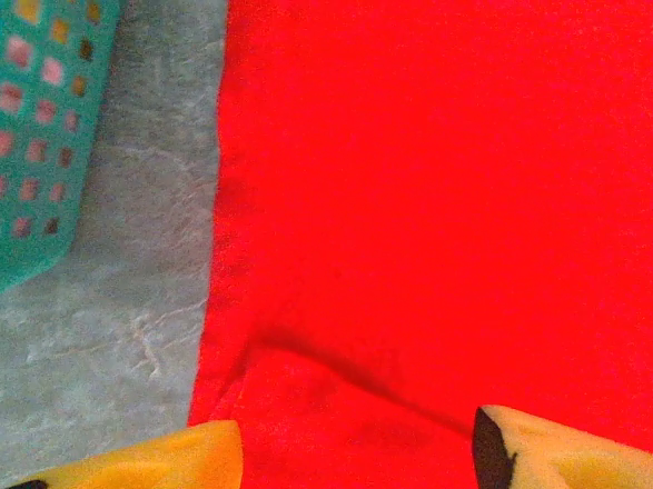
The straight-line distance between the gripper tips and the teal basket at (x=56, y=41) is 4.8 in.
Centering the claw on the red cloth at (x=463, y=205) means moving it 1.3 in to the right and 1.2 in up.
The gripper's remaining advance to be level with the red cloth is 2.6 in.
